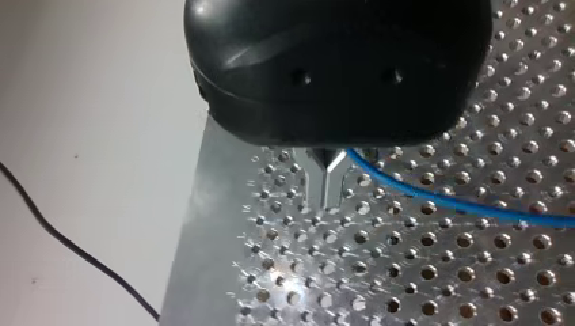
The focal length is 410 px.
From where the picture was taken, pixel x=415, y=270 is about 24 cm away.
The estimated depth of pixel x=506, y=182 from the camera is 25 cm.
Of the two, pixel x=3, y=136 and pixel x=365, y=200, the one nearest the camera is pixel x=365, y=200.
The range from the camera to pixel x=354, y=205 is 27 cm.
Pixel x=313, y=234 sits 27 cm from the camera.
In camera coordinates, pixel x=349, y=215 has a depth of 27 cm.
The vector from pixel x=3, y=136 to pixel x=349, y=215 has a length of 48 cm.
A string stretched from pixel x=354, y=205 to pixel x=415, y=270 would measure 6 cm.
